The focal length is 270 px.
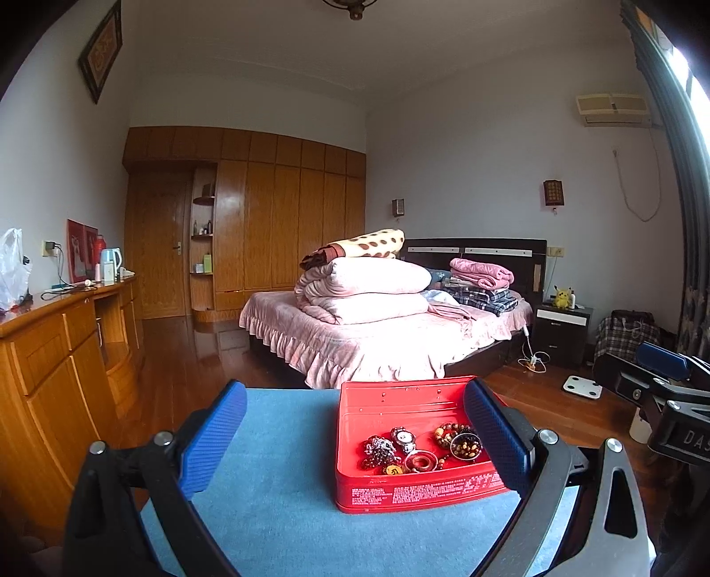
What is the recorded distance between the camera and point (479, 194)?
8.520ft

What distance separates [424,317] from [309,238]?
2625 mm

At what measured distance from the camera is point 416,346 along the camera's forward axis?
121.6 centimetres

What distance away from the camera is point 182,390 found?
143.5 centimetres

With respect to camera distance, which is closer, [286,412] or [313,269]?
[286,412]

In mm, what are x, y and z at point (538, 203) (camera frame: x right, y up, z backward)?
(1768, 959, -2069)

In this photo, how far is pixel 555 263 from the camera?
2000 mm

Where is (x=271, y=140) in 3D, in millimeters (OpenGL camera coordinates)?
(-1146, 2219, -3151)

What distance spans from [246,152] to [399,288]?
295.9 cm

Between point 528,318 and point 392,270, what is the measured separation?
1426 mm

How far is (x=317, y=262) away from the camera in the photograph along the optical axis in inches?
54.05

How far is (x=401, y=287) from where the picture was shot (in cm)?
145.4

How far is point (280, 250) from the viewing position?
11.445ft

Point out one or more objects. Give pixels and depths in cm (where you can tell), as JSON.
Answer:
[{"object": "wristwatch", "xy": [402, 437], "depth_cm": 36.3}, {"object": "red ring", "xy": [419, 462]}, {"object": "yellow charm", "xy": [393, 469], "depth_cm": 30.6}, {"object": "blue-covered table", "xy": [274, 523], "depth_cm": 21.5}, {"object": "wooden sideboard", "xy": [57, 356]}, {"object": "bed", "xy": [390, 328], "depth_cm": 127.6}]

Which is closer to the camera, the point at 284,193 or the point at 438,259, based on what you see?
the point at 438,259

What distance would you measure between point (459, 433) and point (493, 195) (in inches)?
109.80

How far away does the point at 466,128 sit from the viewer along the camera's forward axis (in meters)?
2.568

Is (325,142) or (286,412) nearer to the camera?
(286,412)
